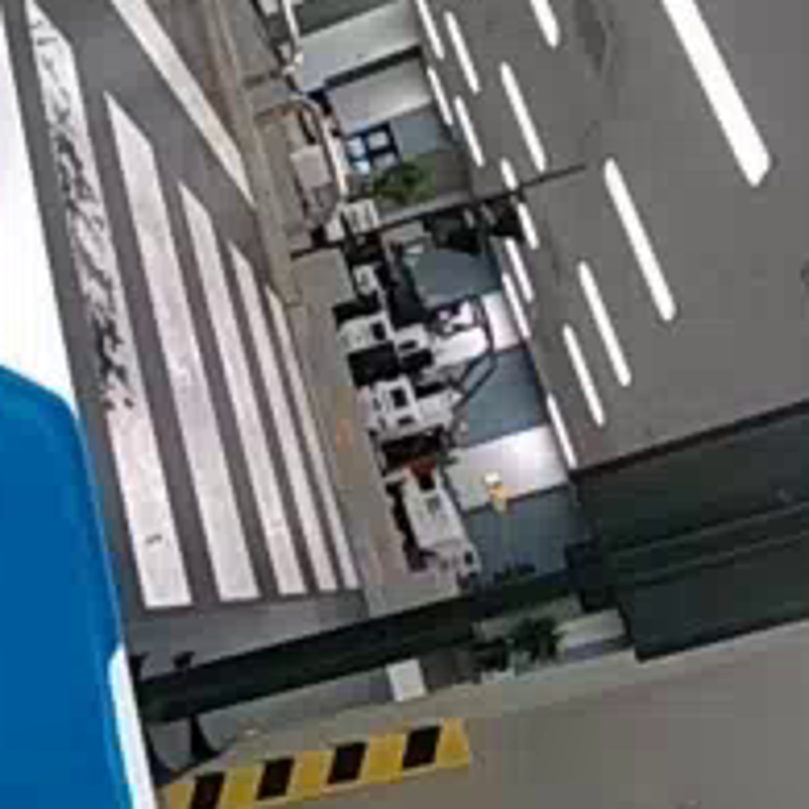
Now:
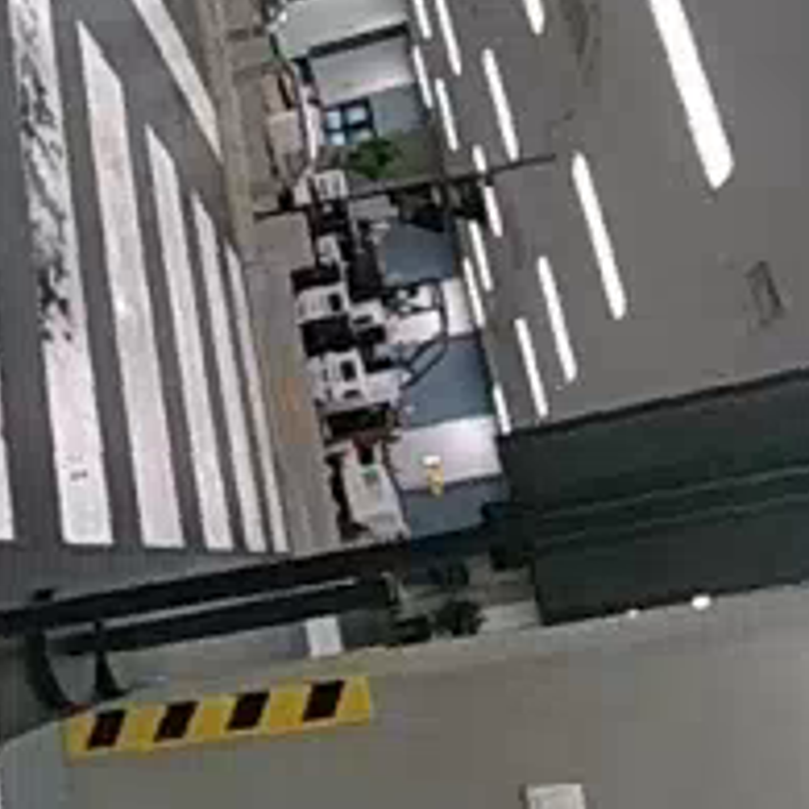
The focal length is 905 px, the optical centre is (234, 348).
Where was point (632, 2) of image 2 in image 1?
[647, 9]
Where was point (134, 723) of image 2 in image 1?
[234, 785]
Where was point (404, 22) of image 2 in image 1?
[416, 45]
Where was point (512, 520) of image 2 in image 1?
[593, 564]
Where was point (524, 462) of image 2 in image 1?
[600, 500]
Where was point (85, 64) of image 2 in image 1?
[115, 133]
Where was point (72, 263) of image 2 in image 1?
[125, 330]
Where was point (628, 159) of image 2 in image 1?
[661, 164]
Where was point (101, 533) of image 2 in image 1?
[180, 593]
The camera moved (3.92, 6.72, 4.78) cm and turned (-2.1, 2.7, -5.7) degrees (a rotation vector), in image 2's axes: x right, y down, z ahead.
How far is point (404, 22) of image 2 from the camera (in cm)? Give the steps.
Same point in image 1: (416, 45)
Lens distortion: small
Without the rotation = (416, 45) rotated by (2.1, -2.7, 5.7) degrees = (405, 28)
Parallax in y = 28 - 22 = 6 px, too small to triangulate
Estimated depth ≈ 810.8 cm
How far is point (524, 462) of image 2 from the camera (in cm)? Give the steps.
Same point in image 1: (600, 500)
Lens distortion: small
Without the rotation = (600, 500) rotated by (2.1, -2.7, 5.7) degrees = (535, 496)
Parallax in y = 496 - 462 = 34 px
Pixels from centre = 496 - 348 = 148 px
Depth = (focal length × move down - pixels from centre × move ahead) / parallax = (905 × 6.72 - 148 × 4.78) / 34 = (6081.6 - 707.44) / 34 = 5374.16 / 34 = 158.1 cm
